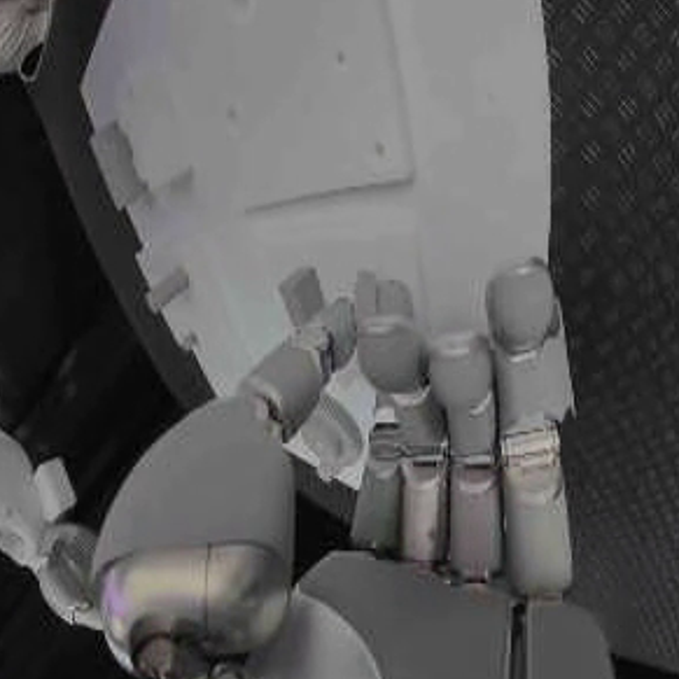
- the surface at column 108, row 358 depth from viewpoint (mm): 977
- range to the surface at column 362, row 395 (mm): 203
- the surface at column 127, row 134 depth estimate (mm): 201
